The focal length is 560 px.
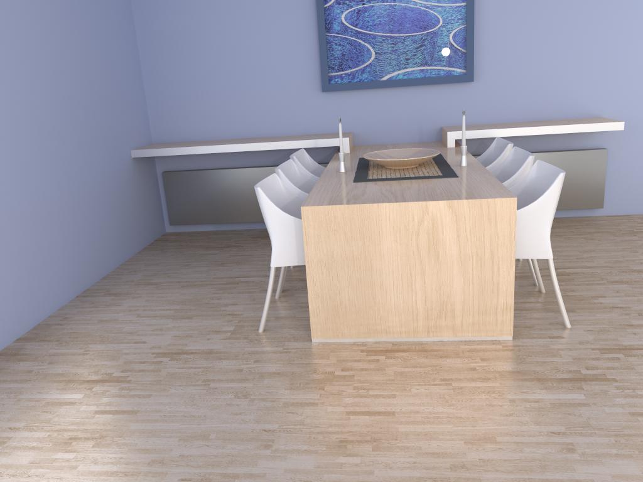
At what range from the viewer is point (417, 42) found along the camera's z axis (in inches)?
178

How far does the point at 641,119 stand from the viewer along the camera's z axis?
457cm

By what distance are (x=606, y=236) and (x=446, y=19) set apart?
2111 millimetres

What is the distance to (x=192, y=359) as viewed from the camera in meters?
2.78

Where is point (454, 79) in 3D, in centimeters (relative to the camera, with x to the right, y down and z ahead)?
(110, -133, 457)

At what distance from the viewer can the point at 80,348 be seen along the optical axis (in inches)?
118

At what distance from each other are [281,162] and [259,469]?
3396 millimetres

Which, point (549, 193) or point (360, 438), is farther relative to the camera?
point (549, 193)

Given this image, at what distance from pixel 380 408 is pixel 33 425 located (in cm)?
144

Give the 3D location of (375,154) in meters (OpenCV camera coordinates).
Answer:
(0.36, -0.58, 3.75)

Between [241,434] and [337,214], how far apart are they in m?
1.09

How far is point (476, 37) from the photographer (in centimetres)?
452

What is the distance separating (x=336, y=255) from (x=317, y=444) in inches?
37.5

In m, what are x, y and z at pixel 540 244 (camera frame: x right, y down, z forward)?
(1.08, 0.02, 2.75)

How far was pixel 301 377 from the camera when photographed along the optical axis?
100 inches

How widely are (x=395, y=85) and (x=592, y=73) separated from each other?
1585mm

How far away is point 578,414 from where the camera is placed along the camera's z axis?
2131 millimetres

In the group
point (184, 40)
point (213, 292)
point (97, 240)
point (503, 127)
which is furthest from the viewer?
point (184, 40)

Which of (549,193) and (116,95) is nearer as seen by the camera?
(549,193)

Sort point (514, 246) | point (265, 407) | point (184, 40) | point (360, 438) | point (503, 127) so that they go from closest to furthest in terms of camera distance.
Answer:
point (360, 438), point (265, 407), point (514, 246), point (503, 127), point (184, 40)

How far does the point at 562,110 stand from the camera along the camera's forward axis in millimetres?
4611

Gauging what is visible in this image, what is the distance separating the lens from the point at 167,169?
16.8ft

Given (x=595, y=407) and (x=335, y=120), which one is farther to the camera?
(x=335, y=120)
